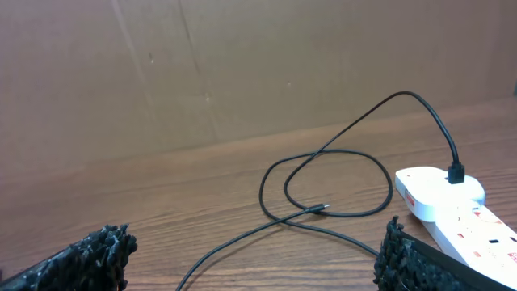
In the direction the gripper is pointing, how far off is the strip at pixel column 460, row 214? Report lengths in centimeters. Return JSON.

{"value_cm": 14.6}

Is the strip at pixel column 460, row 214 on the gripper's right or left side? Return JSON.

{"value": "right"}

